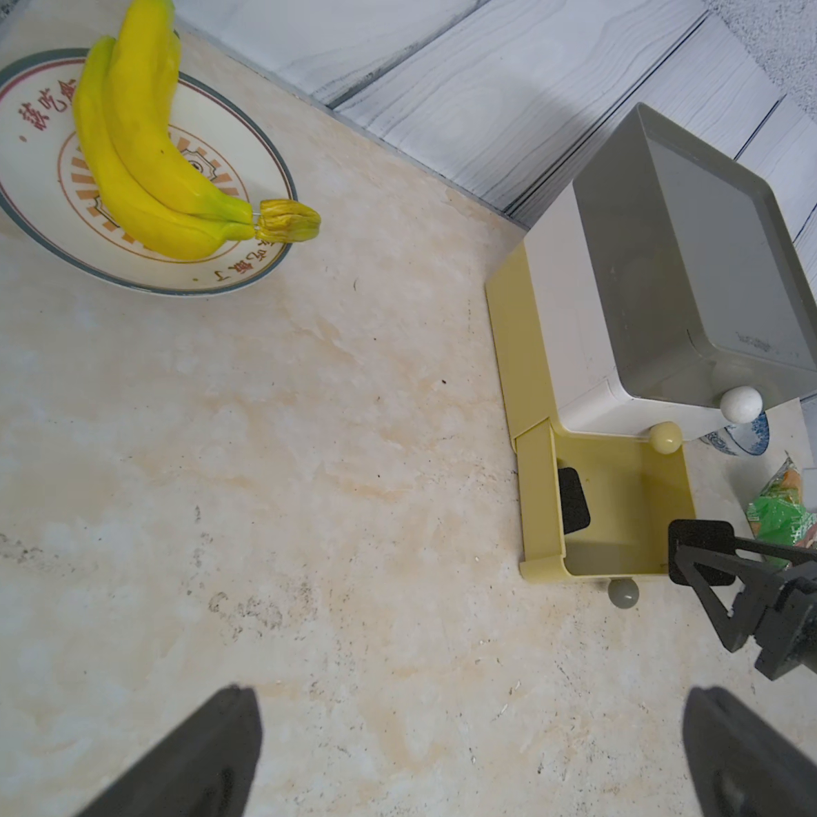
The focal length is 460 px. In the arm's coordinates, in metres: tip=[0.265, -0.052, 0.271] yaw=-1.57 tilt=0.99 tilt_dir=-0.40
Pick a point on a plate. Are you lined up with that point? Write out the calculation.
Plate: at (25, 142)
Spot straight below the gripper: (253, 666)
Gap right in the picture ≈ -0.199 m
Gap up in the picture ≈ 0.307 m
Picture right, in the arm's axes = (cos(yaw), sin(yaw)) = (cos(-1.57), sin(-1.57)) = (0.001, -1.000)
Picture up, in the arm's axes = (-sin(yaw), cos(yaw)) = (1.000, 0.001)
Move = gap right · picture right + gap up · picture up = -0.199 · (0.001, -1.000) + 0.307 · (1.000, 0.001) = (0.307, 0.199) m
New position = tip + move = (0.265, -0.052) + (0.307, 0.199) = (0.572, 0.147) m
Length of the move = √(0.307² + 0.199²) = 0.366 m
Lined up (within 0.02 m)? 0.366 ≥ 0.02, so no
